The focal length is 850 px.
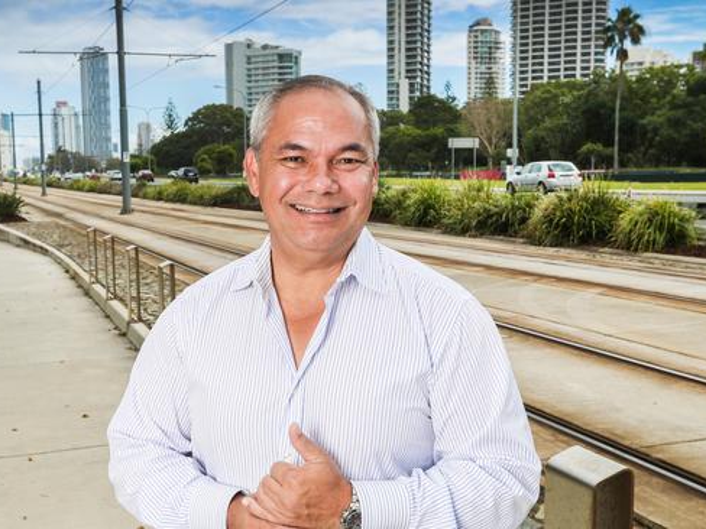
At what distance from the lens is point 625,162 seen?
69.2 meters

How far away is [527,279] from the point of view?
41.3 feet

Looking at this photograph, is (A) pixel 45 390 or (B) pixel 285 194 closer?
(B) pixel 285 194

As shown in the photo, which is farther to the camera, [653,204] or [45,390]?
[653,204]

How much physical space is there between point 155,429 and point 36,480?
10.5ft

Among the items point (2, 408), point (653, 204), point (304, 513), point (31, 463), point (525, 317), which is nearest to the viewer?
point (304, 513)

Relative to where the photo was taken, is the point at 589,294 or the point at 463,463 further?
the point at 589,294

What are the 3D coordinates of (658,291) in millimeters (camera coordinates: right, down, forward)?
(3953, 346, 11194)

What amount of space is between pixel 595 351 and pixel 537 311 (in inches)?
91.9

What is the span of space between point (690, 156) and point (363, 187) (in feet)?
231

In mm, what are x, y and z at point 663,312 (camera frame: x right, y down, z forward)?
(3459, 541, 9661)

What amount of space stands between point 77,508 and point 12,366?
3.90m

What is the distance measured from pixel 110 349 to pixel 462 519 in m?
7.51

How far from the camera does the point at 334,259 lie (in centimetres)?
213

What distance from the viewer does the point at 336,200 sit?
6.83ft

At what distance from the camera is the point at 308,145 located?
206 cm

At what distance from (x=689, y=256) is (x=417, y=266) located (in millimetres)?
14485

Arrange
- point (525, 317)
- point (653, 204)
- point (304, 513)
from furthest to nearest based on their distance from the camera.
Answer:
1. point (653, 204)
2. point (525, 317)
3. point (304, 513)

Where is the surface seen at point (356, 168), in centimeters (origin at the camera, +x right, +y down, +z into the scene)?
(1, -24, 209)

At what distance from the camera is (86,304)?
11972 millimetres

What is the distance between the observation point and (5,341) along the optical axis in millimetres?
9217

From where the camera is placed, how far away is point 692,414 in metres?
5.87

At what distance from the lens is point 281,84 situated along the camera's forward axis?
210 cm
